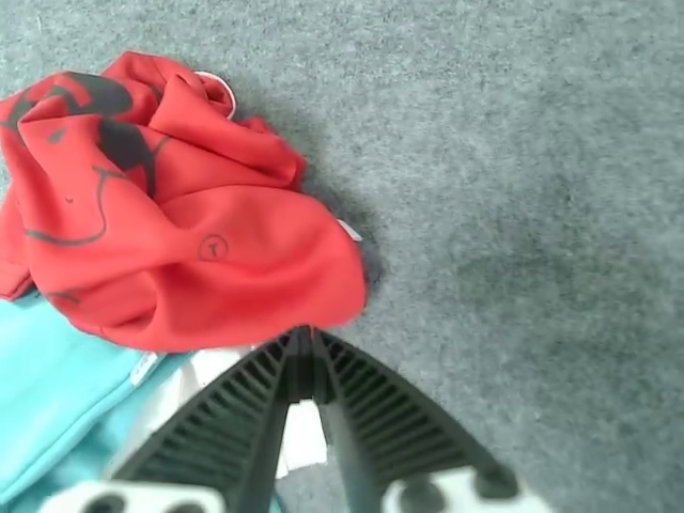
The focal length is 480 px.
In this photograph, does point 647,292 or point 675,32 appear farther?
point 675,32

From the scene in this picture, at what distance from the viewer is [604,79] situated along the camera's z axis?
24.8 cm

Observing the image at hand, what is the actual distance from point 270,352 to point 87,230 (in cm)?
11.6

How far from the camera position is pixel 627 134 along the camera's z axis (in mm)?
240

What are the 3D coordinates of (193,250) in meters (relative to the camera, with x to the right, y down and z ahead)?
(-0.053, -0.002, 0.175)

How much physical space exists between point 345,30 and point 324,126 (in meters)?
0.061

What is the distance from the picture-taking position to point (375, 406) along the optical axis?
97 mm

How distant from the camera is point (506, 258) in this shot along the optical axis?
23.9 cm

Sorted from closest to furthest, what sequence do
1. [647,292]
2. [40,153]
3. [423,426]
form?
[423,426]
[40,153]
[647,292]

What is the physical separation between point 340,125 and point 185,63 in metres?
0.109

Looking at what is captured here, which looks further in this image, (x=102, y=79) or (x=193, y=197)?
(x=102, y=79)

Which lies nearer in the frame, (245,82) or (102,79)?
(102,79)

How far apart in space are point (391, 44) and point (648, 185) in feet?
0.502

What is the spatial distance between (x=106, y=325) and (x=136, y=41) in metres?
0.204

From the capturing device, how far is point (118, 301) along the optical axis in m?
0.190

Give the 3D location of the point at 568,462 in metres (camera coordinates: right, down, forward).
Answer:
(0.102, 0.092, 0.217)

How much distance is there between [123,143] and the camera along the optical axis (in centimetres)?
20.1

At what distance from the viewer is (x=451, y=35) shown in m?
0.269

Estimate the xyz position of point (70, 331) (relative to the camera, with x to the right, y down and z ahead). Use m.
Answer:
(-0.119, 0.033, 0.213)

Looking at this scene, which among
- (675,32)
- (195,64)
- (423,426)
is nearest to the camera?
(423,426)

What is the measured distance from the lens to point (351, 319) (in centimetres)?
22.7

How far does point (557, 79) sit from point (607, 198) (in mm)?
68

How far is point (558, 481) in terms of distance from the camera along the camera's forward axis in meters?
0.216
